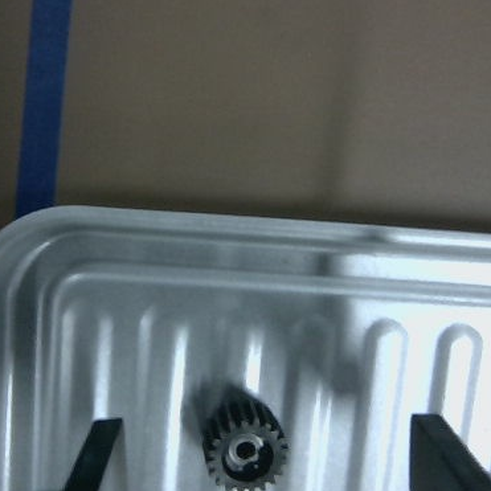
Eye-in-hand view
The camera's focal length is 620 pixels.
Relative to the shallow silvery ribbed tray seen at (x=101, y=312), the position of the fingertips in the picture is lower.
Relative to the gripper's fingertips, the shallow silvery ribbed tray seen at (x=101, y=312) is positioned 0.04 meters to the left, 0.03 meters up and 0.01 meters forward.
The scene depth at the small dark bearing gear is 0.16 meters.
